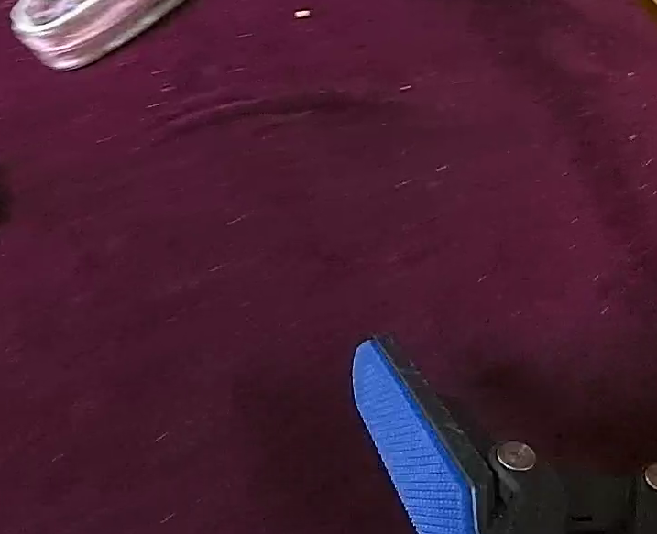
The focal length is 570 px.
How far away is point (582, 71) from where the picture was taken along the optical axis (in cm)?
20.9

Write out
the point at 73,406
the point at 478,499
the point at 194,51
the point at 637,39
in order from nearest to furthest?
1. the point at 478,499
2. the point at 73,406
3. the point at 637,39
4. the point at 194,51

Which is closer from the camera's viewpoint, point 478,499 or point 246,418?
point 478,499

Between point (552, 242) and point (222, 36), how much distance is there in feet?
0.579

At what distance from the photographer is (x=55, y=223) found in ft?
0.715

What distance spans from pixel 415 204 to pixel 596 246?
0.068 meters

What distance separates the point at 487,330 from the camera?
0.177m

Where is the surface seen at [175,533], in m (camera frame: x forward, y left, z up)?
(0.162, 0.043, -0.087)

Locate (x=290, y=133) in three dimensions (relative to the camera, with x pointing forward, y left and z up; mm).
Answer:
(220, 14, 53)

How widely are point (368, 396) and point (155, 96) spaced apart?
18.5 centimetres

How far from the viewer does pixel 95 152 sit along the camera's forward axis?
0.232 meters

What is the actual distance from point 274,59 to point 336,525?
0.190 m

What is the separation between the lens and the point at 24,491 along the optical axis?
170 millimetres

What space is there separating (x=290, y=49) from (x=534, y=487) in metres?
0.213

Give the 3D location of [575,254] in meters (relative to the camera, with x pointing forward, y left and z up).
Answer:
(0.182, -0.087, 0.001)

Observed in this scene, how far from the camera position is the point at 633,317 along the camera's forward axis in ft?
0.556

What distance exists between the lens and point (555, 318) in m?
0.175

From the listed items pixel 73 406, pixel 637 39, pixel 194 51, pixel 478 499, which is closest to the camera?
pixel 478 499

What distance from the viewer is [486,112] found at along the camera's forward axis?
0.210 m

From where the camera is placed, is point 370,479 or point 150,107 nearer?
point 370,479

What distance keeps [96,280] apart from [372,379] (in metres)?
0.134

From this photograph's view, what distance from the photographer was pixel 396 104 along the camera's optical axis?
0.218m

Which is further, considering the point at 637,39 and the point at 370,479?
the point at 637,39
